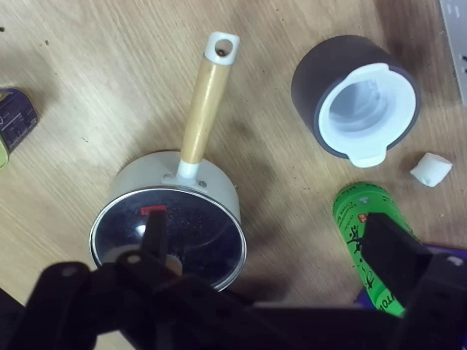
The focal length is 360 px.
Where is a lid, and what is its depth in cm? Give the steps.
Pixel: (205, 234)
Endpoints: (97, 217), (245, 247)
Span in the image = √((245 - 97)² + (247 - 217)²) = 151 px
Physical span ≈ 15.8 cm
Distance from the camera = focal length · physical span / span in the image = 360 · 15.8 / 151 = 37.7 cm
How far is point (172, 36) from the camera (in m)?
0.359
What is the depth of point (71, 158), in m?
0.441
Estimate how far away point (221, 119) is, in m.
0.402
